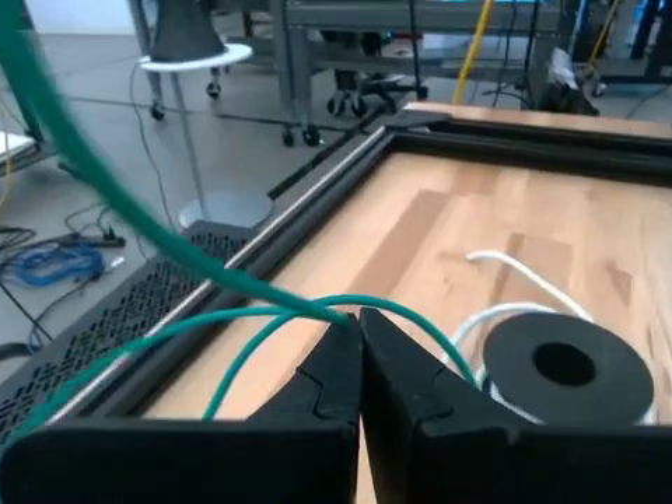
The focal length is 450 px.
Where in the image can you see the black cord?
(562,367)

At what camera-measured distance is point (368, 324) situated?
97mm

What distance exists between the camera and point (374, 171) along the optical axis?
45.1 cm

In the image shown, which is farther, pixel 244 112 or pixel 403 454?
pixel 244 112

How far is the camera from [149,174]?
2266 mm

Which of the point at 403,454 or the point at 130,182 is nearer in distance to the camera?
the point at 403,454

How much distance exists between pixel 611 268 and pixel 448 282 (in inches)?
4.34

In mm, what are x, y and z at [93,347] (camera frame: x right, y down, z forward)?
(-284, 112, 515)

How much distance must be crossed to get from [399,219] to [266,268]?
123mm

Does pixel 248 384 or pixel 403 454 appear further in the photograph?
pixel 248 384

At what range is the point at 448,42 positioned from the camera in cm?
198.3

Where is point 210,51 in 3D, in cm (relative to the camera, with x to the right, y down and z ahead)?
(-42.3, -67.7, 151.1)

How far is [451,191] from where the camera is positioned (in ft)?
1.351

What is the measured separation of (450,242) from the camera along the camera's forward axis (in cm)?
34.3

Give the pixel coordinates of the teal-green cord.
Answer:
[177,248]

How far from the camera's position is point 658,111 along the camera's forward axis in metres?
2.623

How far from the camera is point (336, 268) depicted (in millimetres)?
321

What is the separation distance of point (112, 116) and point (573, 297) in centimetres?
341.3

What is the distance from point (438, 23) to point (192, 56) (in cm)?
92.9
